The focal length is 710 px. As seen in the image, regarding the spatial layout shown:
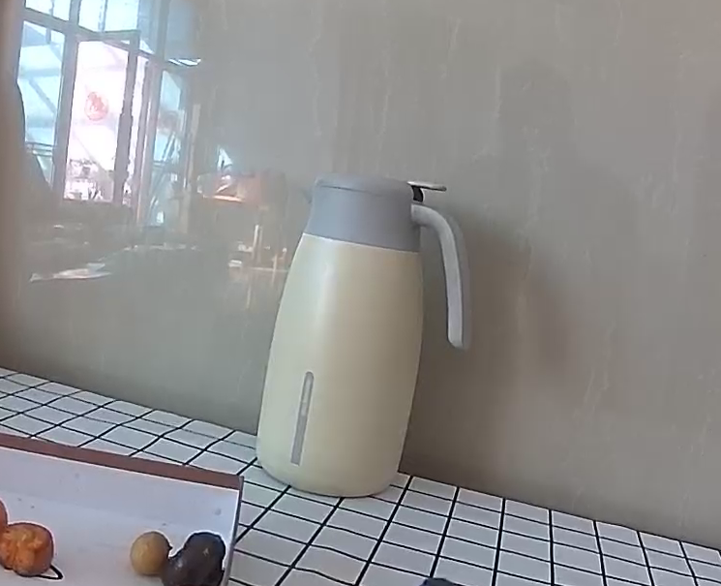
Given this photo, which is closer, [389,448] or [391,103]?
[389,448]

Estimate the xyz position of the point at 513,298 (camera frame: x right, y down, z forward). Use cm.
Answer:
(15.3, 0.2, 71.4)

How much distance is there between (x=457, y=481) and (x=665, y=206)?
0.353 metres

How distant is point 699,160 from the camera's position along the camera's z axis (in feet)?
2.177

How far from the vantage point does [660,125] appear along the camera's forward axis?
67.1 cm

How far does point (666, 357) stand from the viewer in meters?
0.681

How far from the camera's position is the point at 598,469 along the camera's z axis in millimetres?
700

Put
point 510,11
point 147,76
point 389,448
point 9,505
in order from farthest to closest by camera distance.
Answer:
1. point 147,76
2. point 510,11
3. point 389,448
4. point 9,505

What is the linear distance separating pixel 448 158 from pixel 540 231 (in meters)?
0.114

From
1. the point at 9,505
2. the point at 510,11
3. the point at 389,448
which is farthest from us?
the point at 510,11

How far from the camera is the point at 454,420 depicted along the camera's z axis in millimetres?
732

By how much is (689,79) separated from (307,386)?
493 millimetres

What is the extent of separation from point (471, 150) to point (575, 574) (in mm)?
406

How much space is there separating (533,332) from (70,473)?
17.90 inches

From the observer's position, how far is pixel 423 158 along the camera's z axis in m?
0.727

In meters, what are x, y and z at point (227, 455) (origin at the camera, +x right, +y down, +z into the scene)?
(-0.124, 0.154, 0.666)

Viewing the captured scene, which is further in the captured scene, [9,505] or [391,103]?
[391,103]

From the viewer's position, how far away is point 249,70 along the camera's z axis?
2.501 feet

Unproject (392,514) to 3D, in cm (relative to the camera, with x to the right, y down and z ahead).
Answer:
(3.2, 18.8, 60.6)

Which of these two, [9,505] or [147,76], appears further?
[147,76]

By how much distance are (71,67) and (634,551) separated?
2.674ft

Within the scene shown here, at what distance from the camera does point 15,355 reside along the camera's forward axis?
0.851 meters

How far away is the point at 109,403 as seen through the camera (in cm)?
75.4
